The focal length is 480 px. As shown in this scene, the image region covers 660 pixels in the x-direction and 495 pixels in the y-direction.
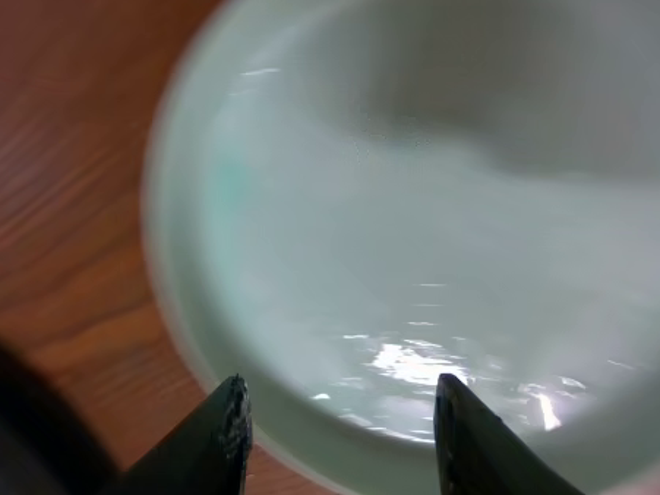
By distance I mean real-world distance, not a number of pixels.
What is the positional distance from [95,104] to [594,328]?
0.707 ft

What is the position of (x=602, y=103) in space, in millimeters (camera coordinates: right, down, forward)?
(80, -42, 137)

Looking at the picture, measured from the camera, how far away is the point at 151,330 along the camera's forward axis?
0.226 m

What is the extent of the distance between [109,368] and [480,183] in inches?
7.95

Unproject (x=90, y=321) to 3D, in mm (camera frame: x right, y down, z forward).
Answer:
(-121, 37, 240)

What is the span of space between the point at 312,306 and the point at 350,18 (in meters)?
0.101

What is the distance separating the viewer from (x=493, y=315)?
0.157 meters

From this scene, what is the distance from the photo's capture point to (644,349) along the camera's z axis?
14.7 centimetres

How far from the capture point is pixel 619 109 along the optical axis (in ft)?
0.445

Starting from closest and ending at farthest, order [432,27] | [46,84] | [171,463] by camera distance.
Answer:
[171,463] < [432,27] < [46,84]

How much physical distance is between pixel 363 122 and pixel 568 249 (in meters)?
0.077

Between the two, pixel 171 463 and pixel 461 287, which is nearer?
pixel 171 463

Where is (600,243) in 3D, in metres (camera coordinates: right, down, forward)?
(0.082, -0.001, 0.142)

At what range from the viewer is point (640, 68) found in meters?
0.132

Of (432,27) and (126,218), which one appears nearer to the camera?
(432,27)

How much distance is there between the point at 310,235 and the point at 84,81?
12.8 centimetres

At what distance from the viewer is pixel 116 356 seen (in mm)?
238

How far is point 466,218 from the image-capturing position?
0.502 feet

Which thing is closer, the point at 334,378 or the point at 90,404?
the point at 334,378

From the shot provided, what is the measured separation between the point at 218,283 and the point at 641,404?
0.499 feet

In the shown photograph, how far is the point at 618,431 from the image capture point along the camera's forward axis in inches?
6.09

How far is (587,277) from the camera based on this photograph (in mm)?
145

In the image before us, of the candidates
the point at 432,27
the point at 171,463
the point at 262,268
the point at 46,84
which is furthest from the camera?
the point at 46,84
